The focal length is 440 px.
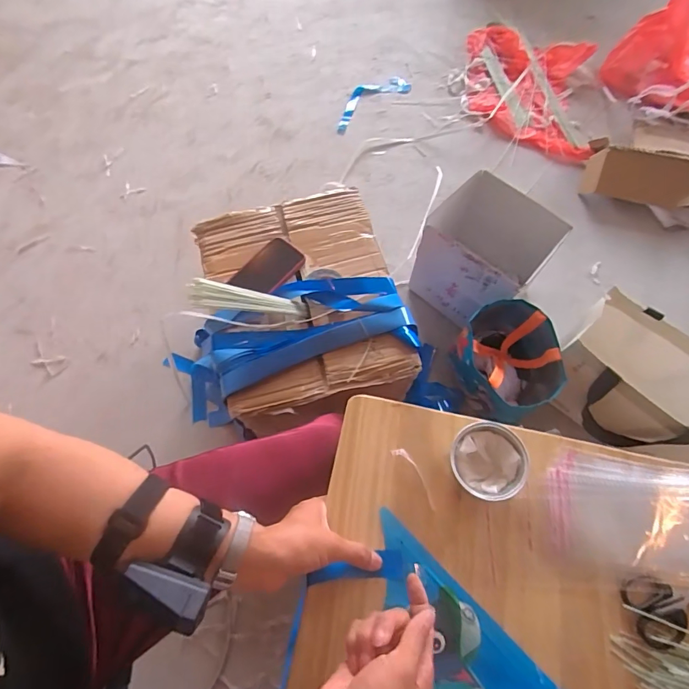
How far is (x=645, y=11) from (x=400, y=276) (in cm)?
151.6

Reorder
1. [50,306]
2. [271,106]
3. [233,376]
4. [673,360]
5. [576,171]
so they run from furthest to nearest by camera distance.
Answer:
[271,106] → [576,171] → [50,306] → [673,360] → [233,376]

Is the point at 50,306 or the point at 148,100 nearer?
the point at 50,306

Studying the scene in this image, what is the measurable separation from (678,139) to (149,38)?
187.9cm

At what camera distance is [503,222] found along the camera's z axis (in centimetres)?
103.5

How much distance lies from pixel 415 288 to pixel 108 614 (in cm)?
96.8

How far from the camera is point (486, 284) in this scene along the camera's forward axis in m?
0.970

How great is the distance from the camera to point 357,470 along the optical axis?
1.676ft

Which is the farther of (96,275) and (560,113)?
(560,113)

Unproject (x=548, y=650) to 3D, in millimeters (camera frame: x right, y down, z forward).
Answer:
(204, 305, 440)

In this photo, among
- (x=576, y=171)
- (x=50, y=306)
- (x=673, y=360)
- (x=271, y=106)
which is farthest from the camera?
(x=271, y=106)

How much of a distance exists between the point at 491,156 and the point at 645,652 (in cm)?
135.4

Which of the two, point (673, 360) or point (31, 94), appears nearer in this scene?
point (673, 360)

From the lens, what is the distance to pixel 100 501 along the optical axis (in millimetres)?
353

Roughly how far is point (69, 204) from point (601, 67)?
185.0 centimetres

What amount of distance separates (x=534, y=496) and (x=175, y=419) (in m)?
0.859

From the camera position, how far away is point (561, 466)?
51.1cm

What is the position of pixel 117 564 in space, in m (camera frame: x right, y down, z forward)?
(-0.185, 0.179, 0.359)

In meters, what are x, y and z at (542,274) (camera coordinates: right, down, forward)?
(0.557, -0.195, 1.237)

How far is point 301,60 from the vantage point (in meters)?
1.587

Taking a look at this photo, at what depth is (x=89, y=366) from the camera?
1150 mm

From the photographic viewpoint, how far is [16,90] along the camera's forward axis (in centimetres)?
154.7

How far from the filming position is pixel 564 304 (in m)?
1.216
